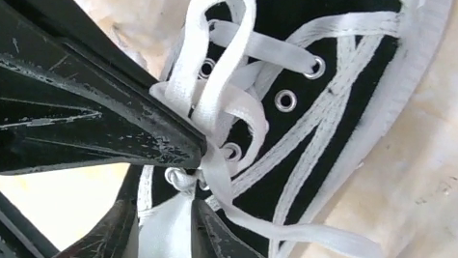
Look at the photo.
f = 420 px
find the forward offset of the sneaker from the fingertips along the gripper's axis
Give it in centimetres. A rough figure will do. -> 5 cm
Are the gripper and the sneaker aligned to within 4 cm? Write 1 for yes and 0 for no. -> 0
